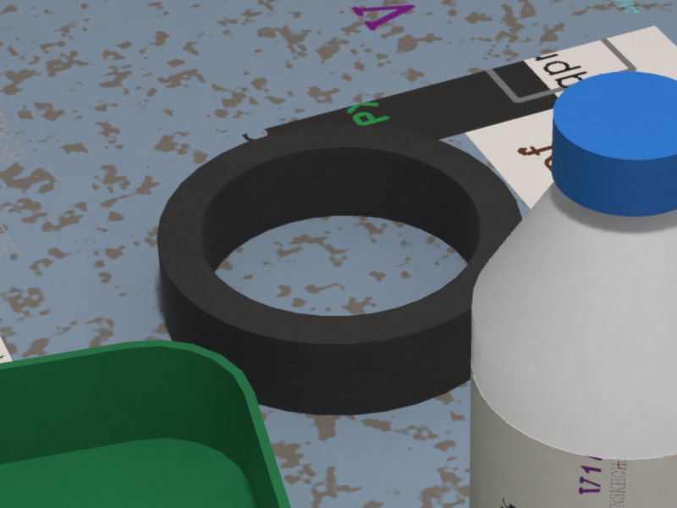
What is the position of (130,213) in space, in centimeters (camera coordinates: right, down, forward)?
(-6.0, -1.2, 66.7)

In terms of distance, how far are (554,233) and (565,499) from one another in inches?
2.17

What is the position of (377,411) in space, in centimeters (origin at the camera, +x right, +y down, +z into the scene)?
(1.0, 4.1, 59.5)

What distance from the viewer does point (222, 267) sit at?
0.65 m

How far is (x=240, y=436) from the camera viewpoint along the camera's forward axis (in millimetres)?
566

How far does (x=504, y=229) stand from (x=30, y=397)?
137 millimetres

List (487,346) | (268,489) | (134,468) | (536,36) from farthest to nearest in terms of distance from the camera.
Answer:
(536,36) > (134,468) > (268,489) > (487,346)

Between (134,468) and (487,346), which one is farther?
(134,468)

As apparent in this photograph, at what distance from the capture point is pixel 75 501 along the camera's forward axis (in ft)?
1.86

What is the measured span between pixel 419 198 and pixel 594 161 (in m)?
0.23

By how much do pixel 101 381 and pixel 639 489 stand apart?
0.17 metres

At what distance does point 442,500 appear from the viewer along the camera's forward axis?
0.57 metres

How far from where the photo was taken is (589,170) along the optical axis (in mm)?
427

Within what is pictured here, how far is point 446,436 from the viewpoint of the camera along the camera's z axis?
0.59 meters

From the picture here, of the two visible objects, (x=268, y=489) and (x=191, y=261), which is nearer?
(x=268, y=489)

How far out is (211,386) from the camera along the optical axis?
56.8 cm

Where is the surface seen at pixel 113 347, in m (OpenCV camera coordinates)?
(-0.055, 0.023, 0.566)

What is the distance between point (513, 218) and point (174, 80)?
14.9 centimetres

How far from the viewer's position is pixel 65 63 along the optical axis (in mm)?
733

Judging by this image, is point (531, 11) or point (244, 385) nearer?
point (244, 385)

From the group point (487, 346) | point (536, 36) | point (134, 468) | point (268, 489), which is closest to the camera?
point (487, 346)

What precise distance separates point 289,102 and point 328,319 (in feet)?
0.46

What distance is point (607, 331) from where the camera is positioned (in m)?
0.44
